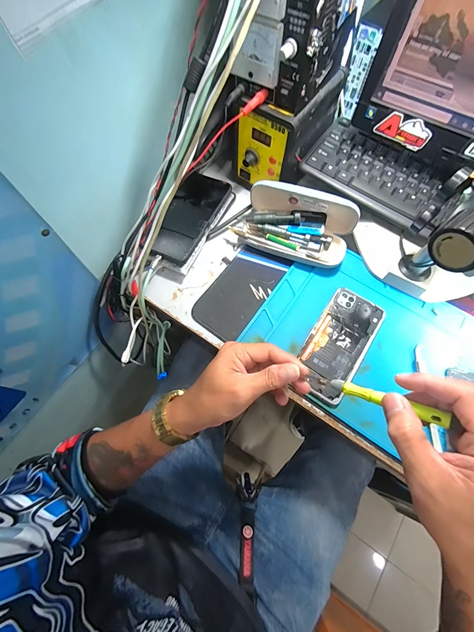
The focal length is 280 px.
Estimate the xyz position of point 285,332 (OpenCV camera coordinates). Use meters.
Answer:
(0.068, 0.023, 0.395)

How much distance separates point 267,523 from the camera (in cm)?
44.6

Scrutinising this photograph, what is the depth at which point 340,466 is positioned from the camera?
47.4cm

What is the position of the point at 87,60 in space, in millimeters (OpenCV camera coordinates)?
(-143, -245, 270)

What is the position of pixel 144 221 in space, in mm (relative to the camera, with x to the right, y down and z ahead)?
(-118, -120, 359)

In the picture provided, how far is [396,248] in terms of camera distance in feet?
1.37

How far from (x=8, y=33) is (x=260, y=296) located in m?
0.35

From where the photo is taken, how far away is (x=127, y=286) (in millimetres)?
416

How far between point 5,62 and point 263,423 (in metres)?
1.04

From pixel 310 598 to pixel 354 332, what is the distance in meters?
0.39

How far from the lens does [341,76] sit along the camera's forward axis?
40.3 cm

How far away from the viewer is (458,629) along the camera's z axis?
193 millimetres

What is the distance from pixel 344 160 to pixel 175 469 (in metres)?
0.56

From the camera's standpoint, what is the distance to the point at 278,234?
435 millimetres

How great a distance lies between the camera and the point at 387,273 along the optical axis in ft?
1.34

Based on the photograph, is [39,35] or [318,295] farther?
[318,295]

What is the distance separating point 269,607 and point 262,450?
611mm

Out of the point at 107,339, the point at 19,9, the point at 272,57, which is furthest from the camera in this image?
the point at 107,339

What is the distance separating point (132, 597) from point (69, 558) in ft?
0.27

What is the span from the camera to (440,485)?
0.588 ft

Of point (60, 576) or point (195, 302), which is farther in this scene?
point (195, 302)

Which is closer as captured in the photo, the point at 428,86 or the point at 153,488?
the point at 428,86

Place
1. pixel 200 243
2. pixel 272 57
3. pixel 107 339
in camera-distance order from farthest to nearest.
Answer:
pixel 107 339, pixel 200 243, pixel 272 57
